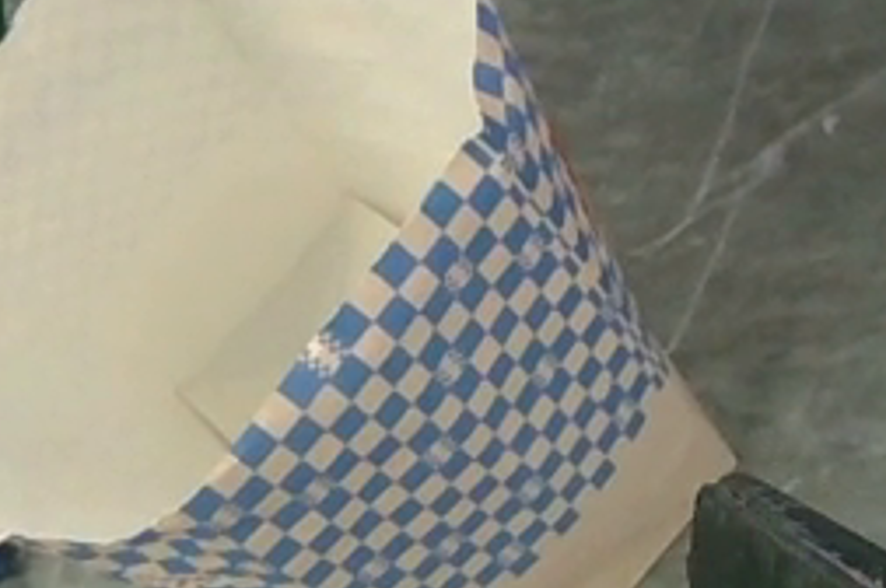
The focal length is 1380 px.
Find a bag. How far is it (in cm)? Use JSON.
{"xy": [257, 323], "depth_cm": 77.7}
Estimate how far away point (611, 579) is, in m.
0.601
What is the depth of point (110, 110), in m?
0.619
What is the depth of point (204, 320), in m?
0.755
